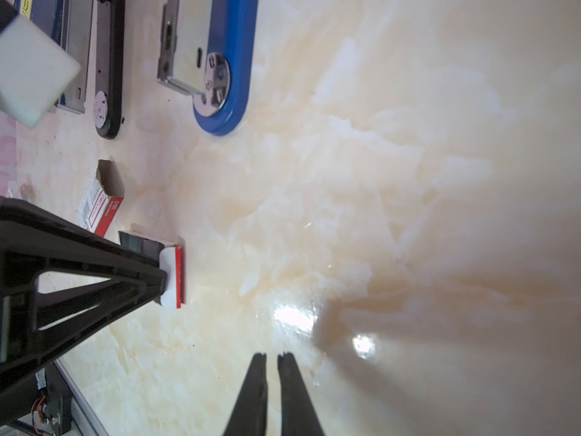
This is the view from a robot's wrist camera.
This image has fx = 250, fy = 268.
> Would pulling the small white red-labelled box at (103,198) to the right bring it closer to the centre of the photo?
yes
> Which side of the small white red-labelled box at (103,198) would you tap to send it toward the middle of the picture, left or right?
left
